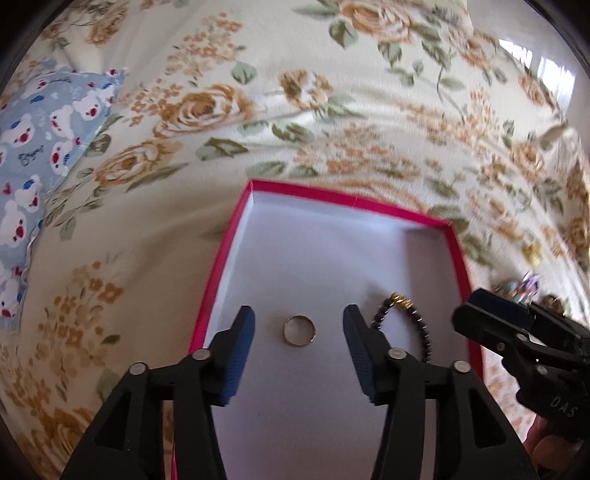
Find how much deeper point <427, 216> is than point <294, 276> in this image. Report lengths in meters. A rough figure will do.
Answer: 0.03
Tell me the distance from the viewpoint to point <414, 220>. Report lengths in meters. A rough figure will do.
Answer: 0.23
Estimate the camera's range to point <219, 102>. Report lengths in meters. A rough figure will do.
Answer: 0.35
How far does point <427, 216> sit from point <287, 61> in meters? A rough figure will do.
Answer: 0.38
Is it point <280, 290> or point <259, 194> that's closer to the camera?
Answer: point <280, 290>
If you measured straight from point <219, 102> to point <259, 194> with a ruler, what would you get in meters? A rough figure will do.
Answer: 0.28
